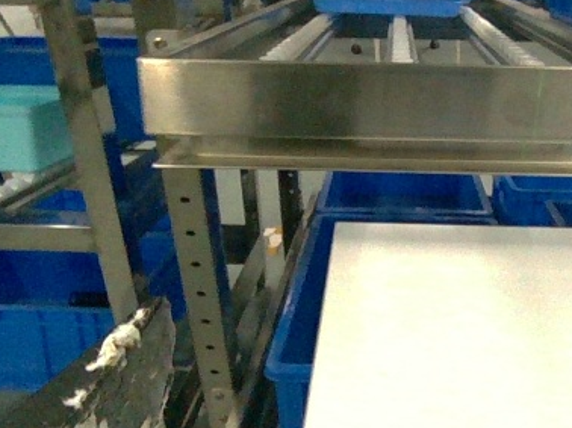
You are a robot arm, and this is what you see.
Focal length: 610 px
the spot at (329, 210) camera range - 118.4 cm
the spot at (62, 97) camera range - 70.0 cm
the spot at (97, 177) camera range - 74.9 cm
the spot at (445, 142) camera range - 52.4 cm
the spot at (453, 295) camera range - 51.3 cm
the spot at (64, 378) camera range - 8.5 cm
